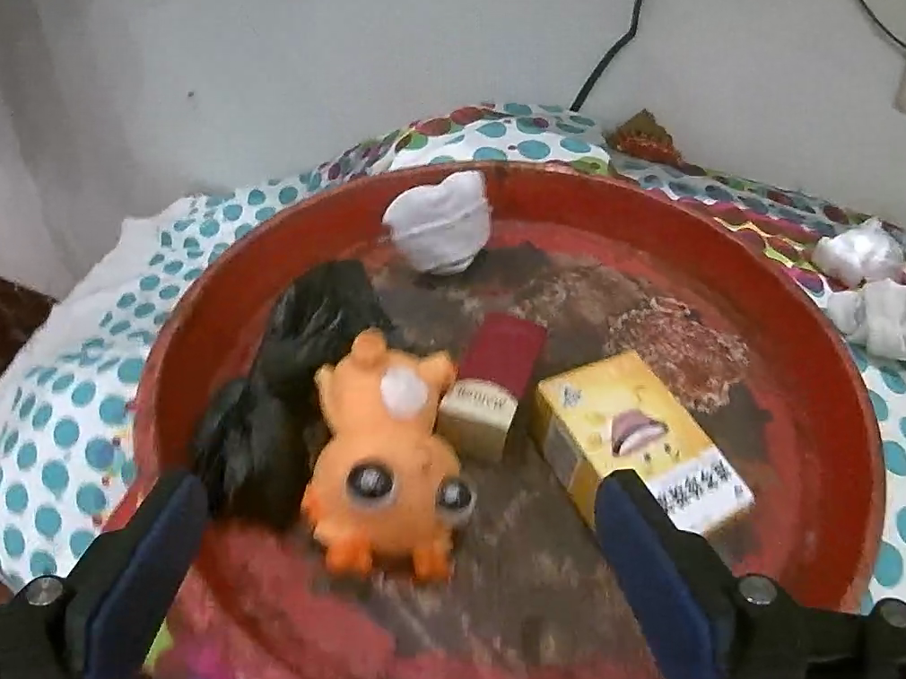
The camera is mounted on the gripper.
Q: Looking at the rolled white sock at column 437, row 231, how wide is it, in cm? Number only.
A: 5.7
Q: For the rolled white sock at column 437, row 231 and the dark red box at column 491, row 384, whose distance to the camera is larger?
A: rolled white sock
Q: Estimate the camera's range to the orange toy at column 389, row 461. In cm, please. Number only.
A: 17.1
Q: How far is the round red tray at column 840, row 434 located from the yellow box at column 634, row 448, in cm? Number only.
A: 11.9
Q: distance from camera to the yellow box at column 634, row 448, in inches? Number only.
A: 7.4
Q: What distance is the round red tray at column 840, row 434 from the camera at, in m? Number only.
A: 0.193
